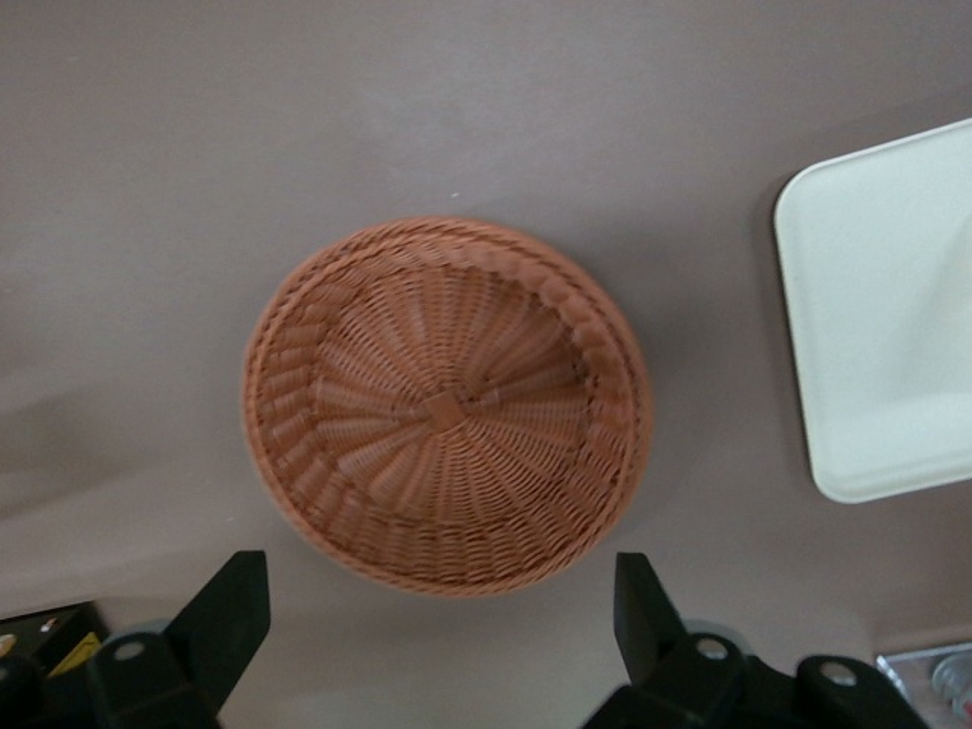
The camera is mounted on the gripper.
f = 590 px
Query: Would the hand remain short of the basket at column 447, row 398 following a 5in forward move along its axis? (yes/no)
Result: yes
Query: Is the gripper pointing at the basket at column 447, row 398 tightly enough, meaning within 1.5in? (yes/no)
Result: yes
